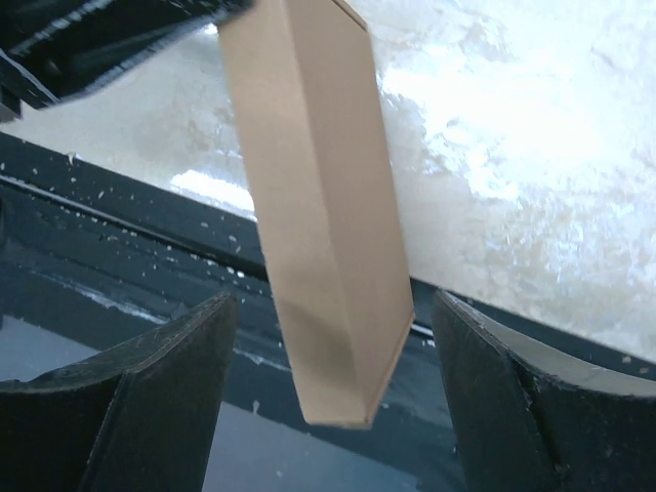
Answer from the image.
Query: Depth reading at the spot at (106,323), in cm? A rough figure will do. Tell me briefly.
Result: Roughly 33 cm from the viewpoint.
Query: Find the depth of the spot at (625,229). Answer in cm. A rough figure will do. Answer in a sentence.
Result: I'd say 27 cm.
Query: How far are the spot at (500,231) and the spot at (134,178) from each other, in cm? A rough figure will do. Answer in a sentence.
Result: It's about 28 cm.
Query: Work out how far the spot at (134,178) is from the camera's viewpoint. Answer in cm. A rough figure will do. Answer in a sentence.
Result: I'd estimate 31 cm.
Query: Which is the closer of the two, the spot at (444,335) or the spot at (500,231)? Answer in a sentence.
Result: The spot at (444,335) is closer.
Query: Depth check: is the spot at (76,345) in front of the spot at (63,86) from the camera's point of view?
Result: No
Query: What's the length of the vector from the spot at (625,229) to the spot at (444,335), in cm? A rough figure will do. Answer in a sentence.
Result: I get 21 cm.
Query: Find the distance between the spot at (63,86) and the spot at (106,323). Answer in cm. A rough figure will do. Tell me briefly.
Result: About 25 cm.
